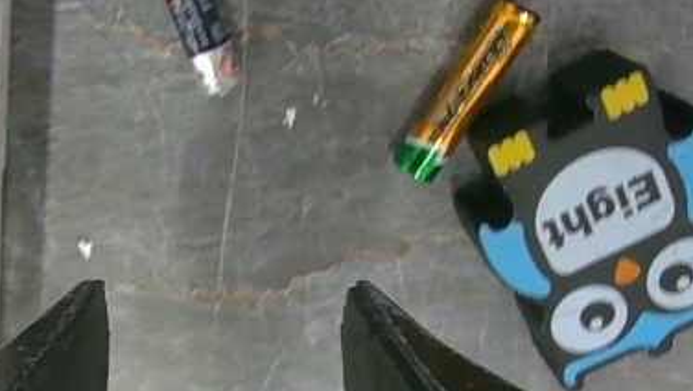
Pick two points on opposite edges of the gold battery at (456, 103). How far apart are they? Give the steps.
Real size ≈ 4.1 cm
Opposite edges: (409, 173), (522, 7)
Size in the image = √((522 − 409)² + (173 − 7)²) = 201 px
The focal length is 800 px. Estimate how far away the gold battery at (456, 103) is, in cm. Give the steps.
Depth = focal length × real size / size in the image = 800 × 4.1 / 201 = 16.3 cm
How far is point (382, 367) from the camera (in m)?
0.107
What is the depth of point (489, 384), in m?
0.096
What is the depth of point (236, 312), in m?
0.198
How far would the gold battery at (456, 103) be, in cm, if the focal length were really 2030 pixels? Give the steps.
Depth = focal length × real size / size in the image = 2030 × 4.1 / 201 = 41.4 cm
